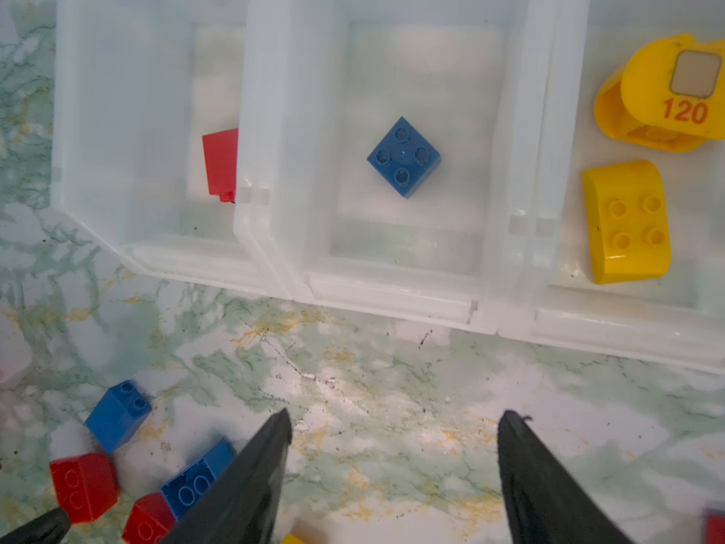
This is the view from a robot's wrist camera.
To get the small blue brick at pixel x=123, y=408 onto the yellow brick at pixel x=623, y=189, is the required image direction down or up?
up
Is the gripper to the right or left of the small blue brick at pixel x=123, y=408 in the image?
right
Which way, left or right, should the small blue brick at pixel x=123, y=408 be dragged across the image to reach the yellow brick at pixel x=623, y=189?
right
